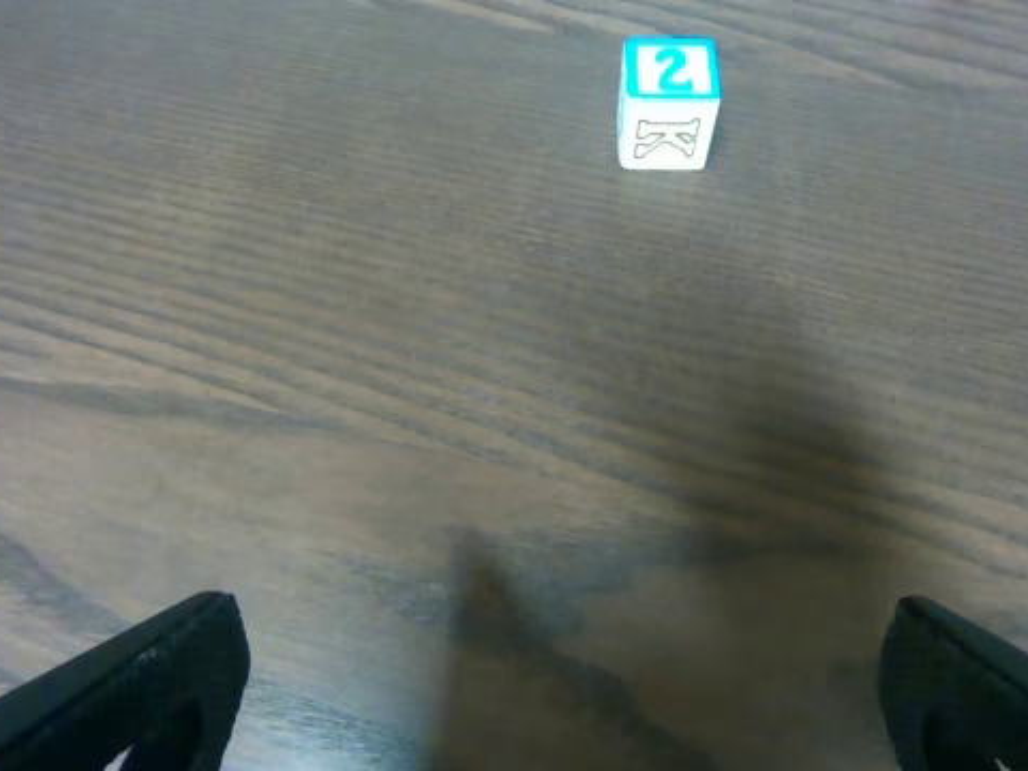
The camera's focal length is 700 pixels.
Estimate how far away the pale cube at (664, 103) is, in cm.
21.2
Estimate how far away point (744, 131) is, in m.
0.246
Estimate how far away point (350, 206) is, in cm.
23.1
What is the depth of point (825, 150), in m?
0.242
